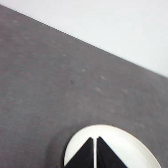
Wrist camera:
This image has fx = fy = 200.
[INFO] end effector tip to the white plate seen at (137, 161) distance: 31.6 centimetres.
